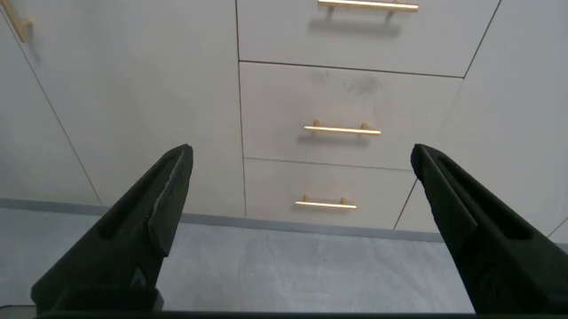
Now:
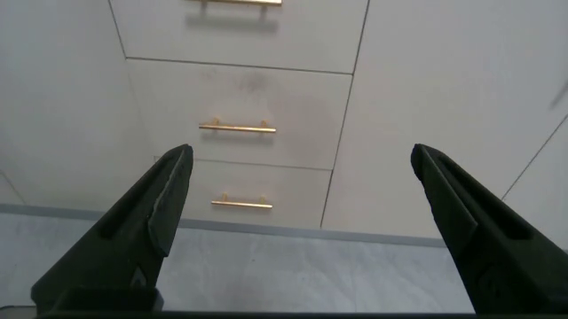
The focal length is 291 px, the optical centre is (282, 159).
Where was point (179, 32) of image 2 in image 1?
[302, 34]
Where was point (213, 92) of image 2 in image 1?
[319, 94]
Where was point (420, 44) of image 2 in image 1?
[536, 51]
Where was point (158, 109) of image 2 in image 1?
[258, 110]
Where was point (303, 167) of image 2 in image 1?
[389, 169]
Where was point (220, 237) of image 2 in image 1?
[288, 238]
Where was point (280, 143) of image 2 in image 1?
[372, 146]
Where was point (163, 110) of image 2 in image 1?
[263, 111]
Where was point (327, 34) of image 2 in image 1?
[449, 40]
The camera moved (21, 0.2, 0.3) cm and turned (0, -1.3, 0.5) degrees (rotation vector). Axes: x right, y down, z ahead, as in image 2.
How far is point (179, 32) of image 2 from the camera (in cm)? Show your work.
Same point in image 1: (302, 34)
Lens distortion: small
Corrected for the turn = (302, 34) rotated by (0, 1.3, -0.5) degrees = (308, 34)
Parallax in x = 308 - 179 = 129 px
Pixels from centre = 308 - 282 = 26 px
Depth = (focal length * move right - pixels from centre * move ahead) / parallax = (291 * 21 - 26 * 0.3) / 129 = (6111 - 7.8) / 129 = 6103.2 / 129 = 47.3 cm
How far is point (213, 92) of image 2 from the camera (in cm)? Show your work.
Same point in image 1: (319, 94)
Lens distortion: small
Corrected for the turn = (319, 94) rotated by (0, 1.3, -0.5) degrees = (325, 93)
Parallax in x = 325 - 213 = 112 px
Pixels from centre = 325 - 282 = 43 px
Depth = (focal length * move right - pixels from centre * move ahead) / parallax = (291 * 21 - 43 * 0.3) / 112 = (6111 - 12.9) / 112 = 6098.1 / 112 = 54.4 cm
